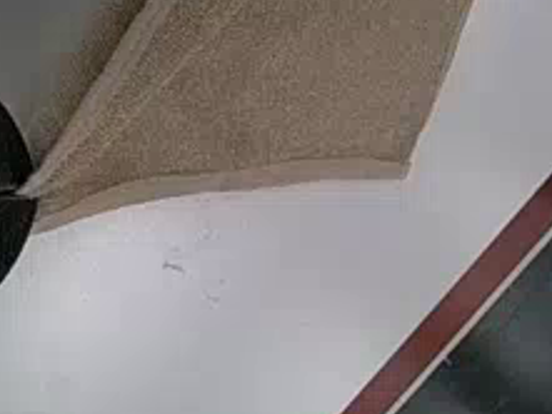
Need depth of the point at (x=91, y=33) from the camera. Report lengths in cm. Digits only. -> 22.4
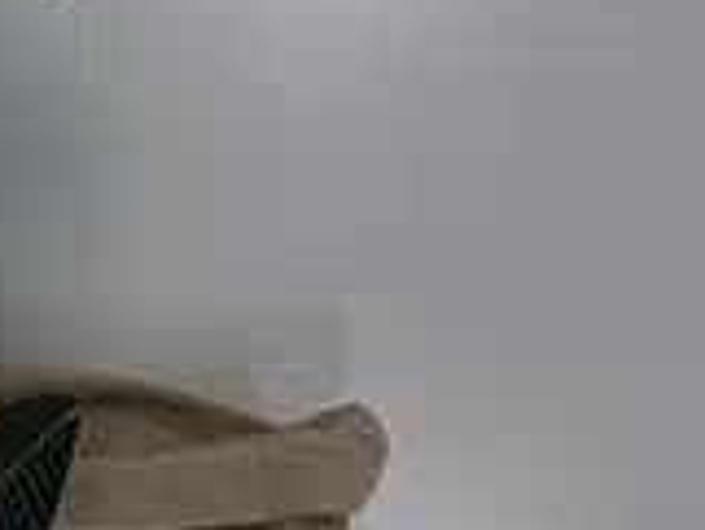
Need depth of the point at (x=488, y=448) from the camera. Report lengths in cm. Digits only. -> 35.4
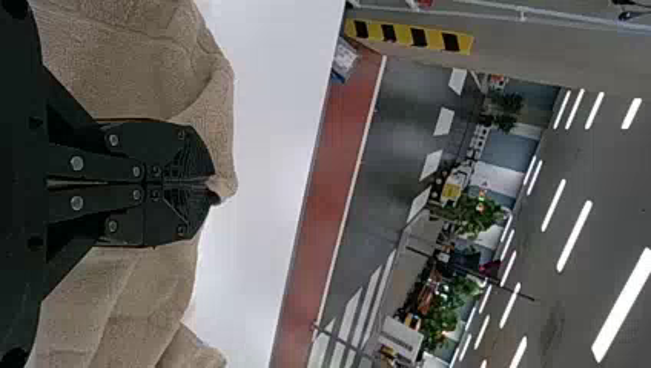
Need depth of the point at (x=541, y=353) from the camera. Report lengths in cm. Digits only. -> 509.3
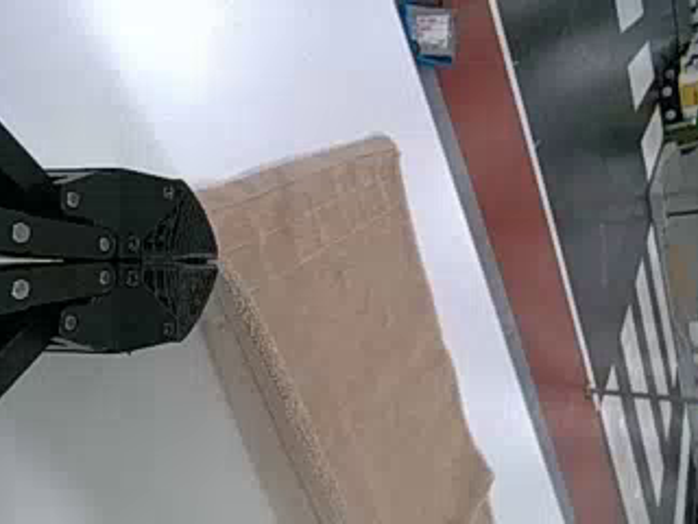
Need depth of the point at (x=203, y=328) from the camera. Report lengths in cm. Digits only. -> 29.4
